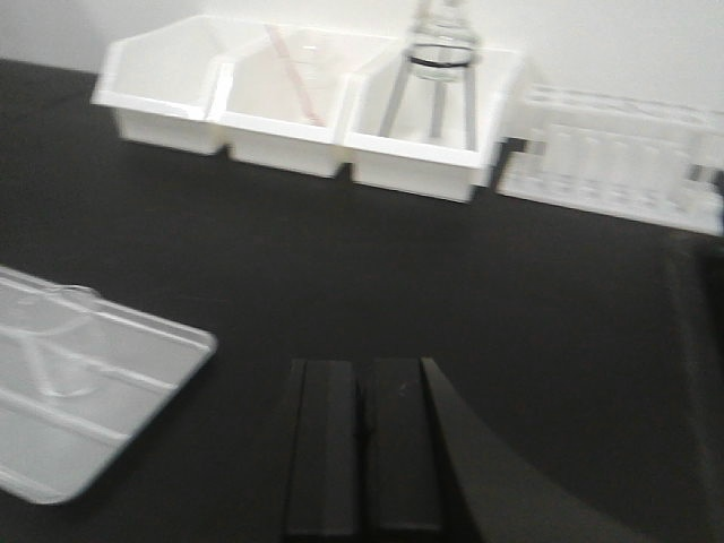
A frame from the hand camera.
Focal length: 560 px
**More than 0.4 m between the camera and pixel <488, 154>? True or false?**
True

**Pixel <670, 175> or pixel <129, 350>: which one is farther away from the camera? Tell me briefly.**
Pixel <670, 175> is the more distant one.

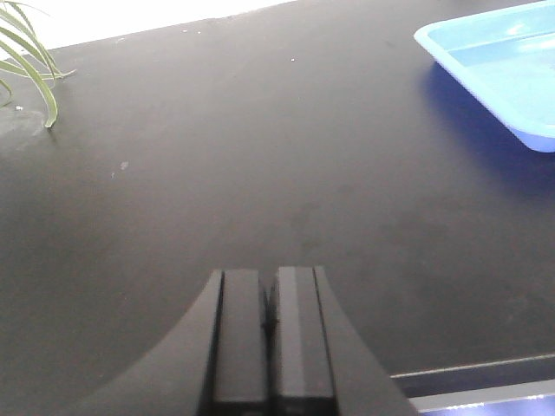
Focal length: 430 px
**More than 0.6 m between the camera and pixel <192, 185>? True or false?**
False

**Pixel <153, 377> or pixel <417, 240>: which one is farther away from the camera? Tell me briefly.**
Pixel <417, 240> is the more distant one.

